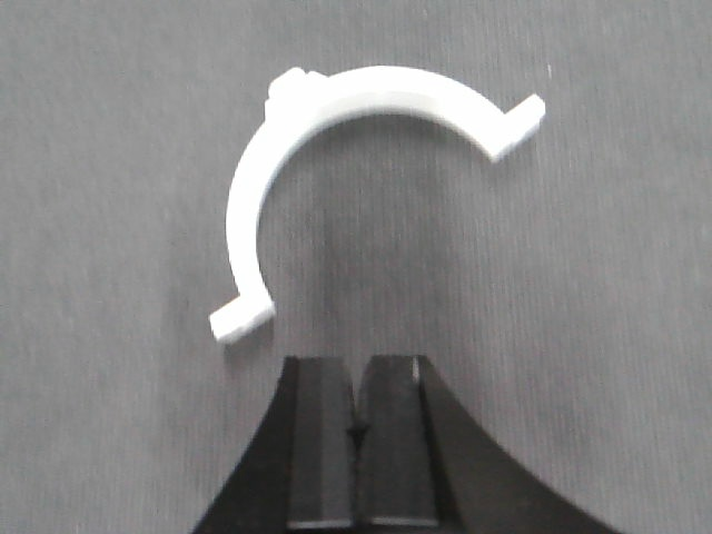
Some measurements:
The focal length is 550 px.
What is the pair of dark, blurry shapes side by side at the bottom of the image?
They are the fingers of a gripper.
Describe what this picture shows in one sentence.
A white, C-shaped piece with a small block at each end lies on a dark grey speckled surface, with dark gripper fingers reaching in from the bottom.
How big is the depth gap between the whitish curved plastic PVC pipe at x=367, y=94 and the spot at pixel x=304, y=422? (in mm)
133 millimeters
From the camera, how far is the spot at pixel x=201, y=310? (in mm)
211 millimeters
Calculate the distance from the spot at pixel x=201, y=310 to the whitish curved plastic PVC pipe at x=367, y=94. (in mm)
107 millimeters
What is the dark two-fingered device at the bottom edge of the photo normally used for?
It is normally used for grasping and holding objects.
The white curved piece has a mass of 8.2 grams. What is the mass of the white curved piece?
The white curved piece has a mass of 8.2 grams.
